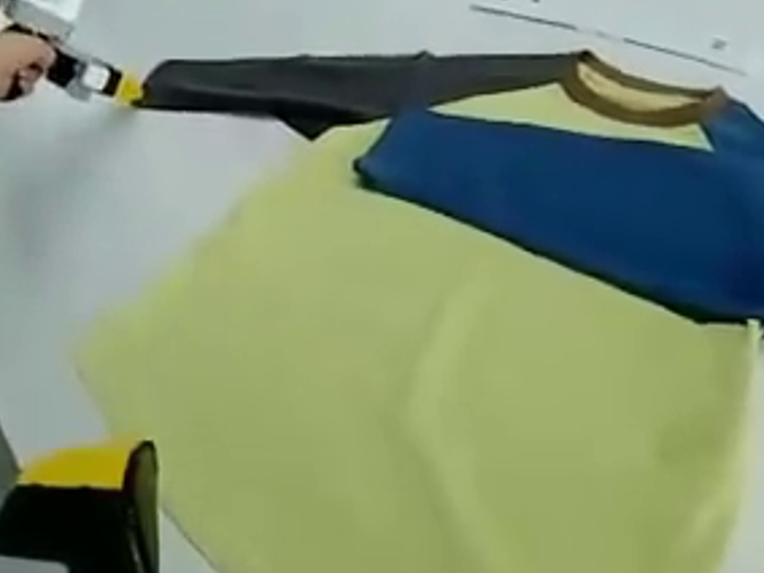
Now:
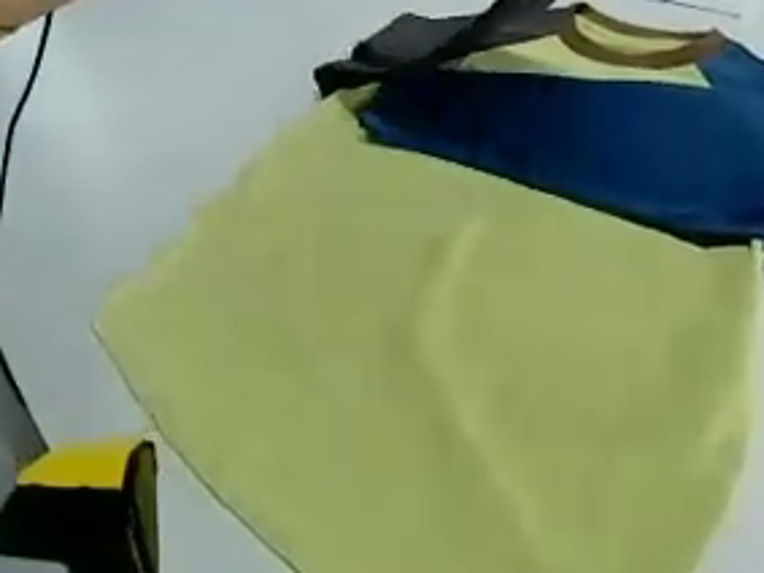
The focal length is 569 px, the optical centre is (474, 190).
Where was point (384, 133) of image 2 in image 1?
[379, 179]
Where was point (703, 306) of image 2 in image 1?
[697, 387]
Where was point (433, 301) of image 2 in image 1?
[424, 365]
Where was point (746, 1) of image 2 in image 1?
[751, 56]
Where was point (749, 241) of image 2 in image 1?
[745, 321]
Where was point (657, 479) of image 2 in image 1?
[643, 557]
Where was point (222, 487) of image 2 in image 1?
[207, 542]
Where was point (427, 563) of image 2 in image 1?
out of view
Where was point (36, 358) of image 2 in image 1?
[16, 386]
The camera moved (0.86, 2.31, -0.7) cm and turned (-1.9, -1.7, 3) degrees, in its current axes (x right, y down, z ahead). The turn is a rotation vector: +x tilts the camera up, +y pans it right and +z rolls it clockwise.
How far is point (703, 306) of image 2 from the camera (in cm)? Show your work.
Same point in image 1: (697, 387)
Lens distortion: too large to triangulate
Estimated depth ≈ 24.9 cm
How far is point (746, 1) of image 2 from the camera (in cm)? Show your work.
Same point in image 1: (751, 56)
Lens distortion: too large to triangulate
Estimated depth ≈ 45.3 cm
